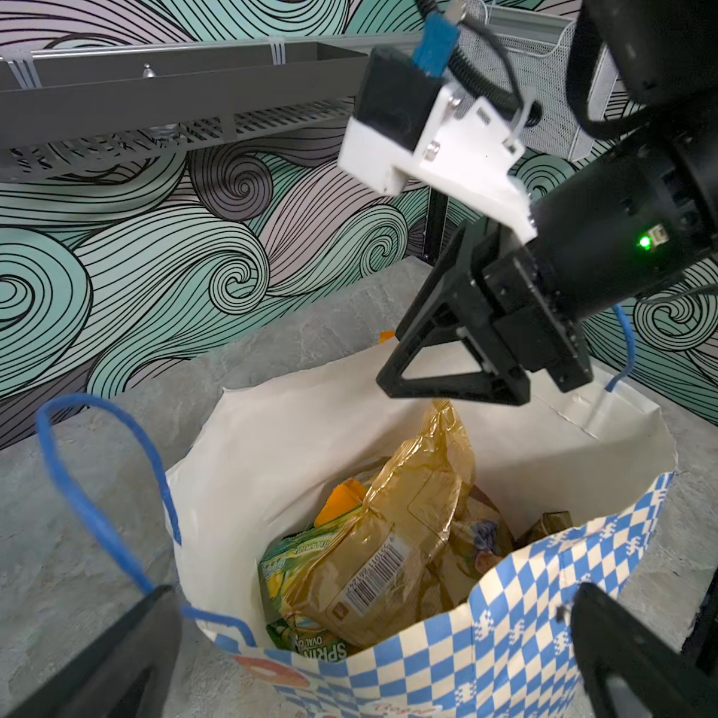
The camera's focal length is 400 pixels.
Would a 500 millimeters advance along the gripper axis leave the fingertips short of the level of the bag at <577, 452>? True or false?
False
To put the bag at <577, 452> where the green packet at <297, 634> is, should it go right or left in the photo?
Left
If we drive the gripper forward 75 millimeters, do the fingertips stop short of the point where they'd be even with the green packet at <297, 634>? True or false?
True
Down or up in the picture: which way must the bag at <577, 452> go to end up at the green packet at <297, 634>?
Down
